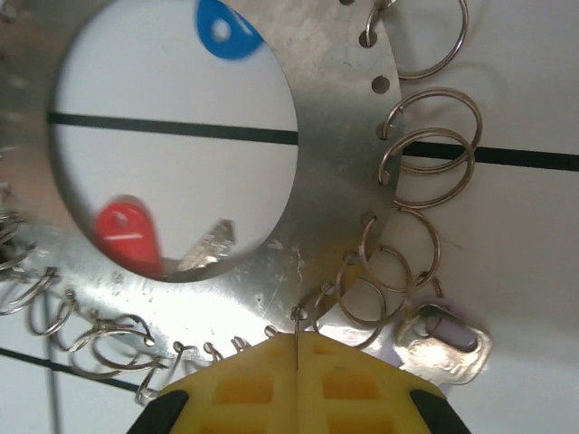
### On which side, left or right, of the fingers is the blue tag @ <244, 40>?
Left, judging by the image.

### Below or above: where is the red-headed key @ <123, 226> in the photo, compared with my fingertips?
In the photo, the red-headed key @ <123, 226> is above the fingertips.

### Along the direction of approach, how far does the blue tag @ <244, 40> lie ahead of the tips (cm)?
The blue tag @ <244, 40>: 4.3 centimetres.

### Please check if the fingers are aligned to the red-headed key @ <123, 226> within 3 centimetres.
no

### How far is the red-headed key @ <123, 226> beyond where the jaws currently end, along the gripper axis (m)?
0.040 metres.

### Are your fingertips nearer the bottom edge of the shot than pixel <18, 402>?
No.

